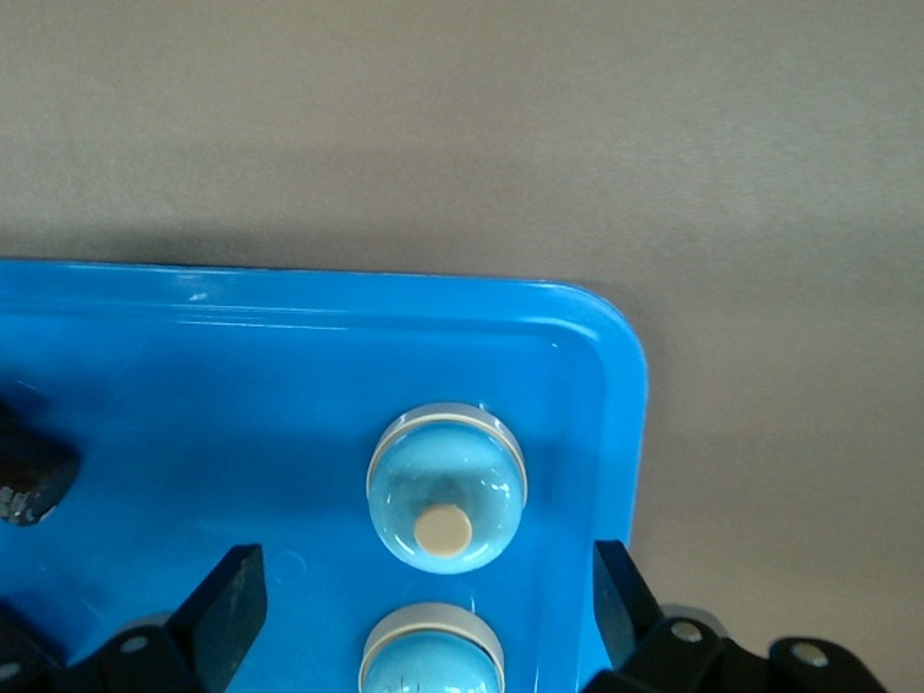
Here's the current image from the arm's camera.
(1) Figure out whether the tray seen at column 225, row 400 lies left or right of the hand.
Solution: Left.
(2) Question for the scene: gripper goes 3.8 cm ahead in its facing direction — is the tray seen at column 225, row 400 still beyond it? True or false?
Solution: True.
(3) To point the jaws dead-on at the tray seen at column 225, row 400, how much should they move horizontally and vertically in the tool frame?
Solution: 8.5 cm left, 3.1 cm up.
